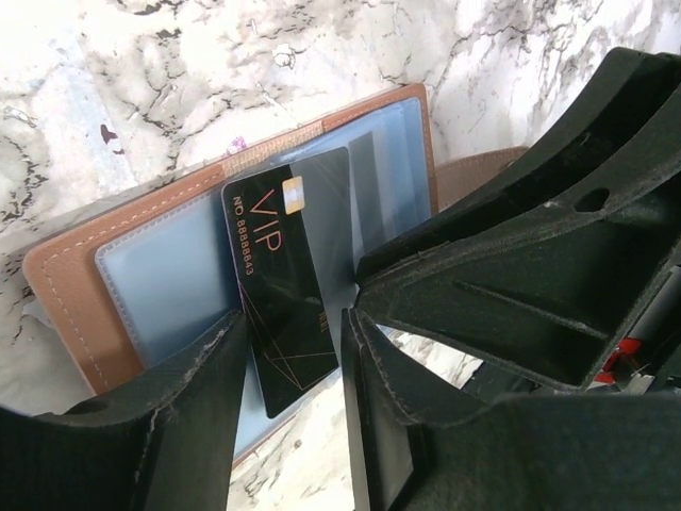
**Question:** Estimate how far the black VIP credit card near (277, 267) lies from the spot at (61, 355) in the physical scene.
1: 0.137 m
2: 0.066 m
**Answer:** 2

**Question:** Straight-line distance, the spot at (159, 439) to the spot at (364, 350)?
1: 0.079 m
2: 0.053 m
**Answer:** 2

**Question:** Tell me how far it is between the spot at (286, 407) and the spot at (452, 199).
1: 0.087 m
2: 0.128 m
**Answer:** 2

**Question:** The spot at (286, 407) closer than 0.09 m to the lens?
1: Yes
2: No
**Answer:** 2

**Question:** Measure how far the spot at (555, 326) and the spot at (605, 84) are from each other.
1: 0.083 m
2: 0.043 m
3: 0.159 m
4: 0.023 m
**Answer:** 1

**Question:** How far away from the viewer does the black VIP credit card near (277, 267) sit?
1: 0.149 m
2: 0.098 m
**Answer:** 1

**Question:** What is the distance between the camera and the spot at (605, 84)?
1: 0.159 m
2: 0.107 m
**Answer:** 1

